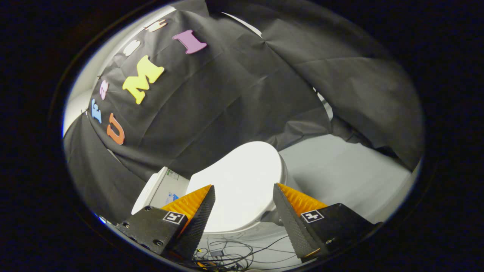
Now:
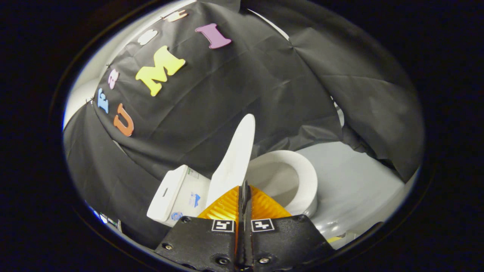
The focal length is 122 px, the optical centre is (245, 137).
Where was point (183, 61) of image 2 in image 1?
[162, 68]
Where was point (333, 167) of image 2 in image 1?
[325, 162]
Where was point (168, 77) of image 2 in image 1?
[150, 85]
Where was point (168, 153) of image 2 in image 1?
[158, 159]
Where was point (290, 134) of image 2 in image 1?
[276, 131]
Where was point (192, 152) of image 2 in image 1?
[180, 157]
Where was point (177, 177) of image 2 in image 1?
[156, 178]
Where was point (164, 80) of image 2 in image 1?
[147, 88]
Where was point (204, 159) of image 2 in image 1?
[192, 165]
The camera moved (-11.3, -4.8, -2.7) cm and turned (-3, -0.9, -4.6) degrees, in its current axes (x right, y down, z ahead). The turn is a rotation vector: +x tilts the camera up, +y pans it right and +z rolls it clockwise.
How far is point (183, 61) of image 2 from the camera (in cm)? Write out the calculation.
Same point in image 1: (162, 68)
Lens distortion: too large to triangulate
Depth by eye: about 59.7 cm
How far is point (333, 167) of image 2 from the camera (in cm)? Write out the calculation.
Same point in image 1: (325, 162)
Lens distortion: too large to triangulate
Depth by eye: about 62.3 cm
